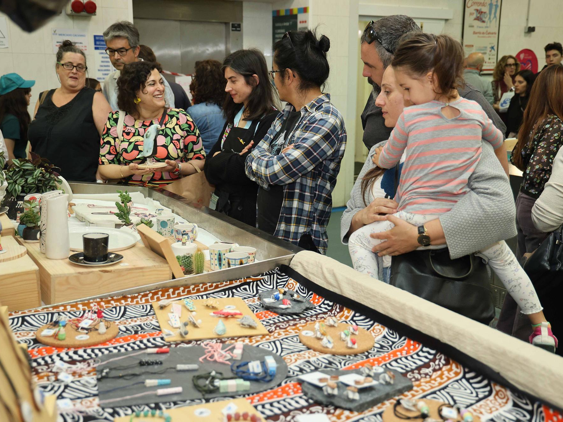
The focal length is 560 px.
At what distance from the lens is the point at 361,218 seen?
2011 mm

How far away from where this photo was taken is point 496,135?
1.88m

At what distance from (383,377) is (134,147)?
7.95 feet

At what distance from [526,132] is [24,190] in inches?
112

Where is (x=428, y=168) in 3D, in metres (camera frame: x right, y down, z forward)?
(0.48, -0.14, 1.83)

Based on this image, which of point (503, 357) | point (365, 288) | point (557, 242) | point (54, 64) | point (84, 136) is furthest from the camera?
point (54, 64)

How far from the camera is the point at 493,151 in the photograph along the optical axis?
189 cm

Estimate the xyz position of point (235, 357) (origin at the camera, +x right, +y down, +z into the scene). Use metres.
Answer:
(-0.11, 0.34, 1.31)

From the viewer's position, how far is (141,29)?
21.2 feet

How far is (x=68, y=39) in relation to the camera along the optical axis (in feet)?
17.5

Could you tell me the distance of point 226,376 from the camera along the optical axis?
123cm

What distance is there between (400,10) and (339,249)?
4106 millimetres

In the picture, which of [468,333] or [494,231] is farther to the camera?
[494,231]

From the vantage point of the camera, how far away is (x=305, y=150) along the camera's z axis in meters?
2.38

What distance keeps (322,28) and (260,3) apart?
35.9 inches

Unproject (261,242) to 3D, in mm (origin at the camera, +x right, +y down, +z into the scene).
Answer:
(-73, 117, 2103)

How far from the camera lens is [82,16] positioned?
5522mm

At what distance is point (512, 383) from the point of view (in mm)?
1156

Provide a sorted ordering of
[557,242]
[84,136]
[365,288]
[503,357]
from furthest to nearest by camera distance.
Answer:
1. [84,136]
2. [557,242]
3. [365,288]
4. [503,357]

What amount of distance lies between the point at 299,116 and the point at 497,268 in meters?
1.10

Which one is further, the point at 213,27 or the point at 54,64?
the point at 213,27

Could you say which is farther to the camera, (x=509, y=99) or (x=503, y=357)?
(x=509, y=99)

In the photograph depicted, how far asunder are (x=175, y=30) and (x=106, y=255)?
538 cm
